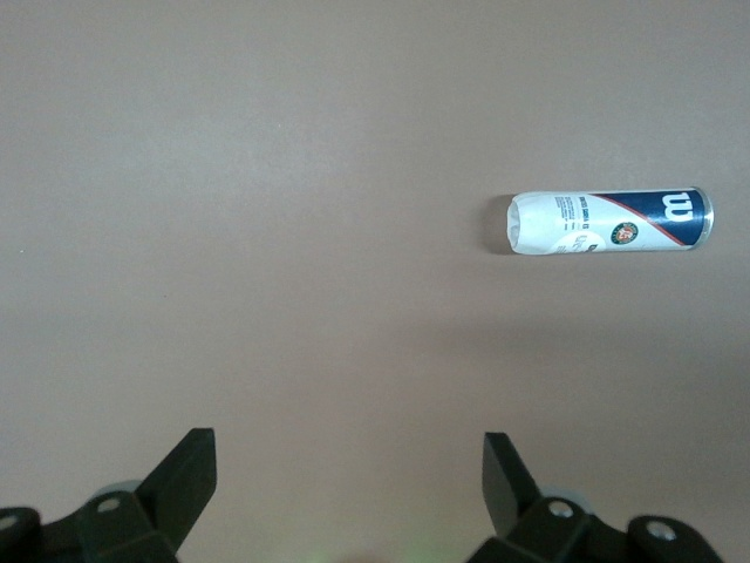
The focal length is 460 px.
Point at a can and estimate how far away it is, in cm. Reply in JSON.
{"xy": [647, 219], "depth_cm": 50.7}
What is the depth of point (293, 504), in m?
0.659
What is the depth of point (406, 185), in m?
0.578
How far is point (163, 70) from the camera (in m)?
0.559
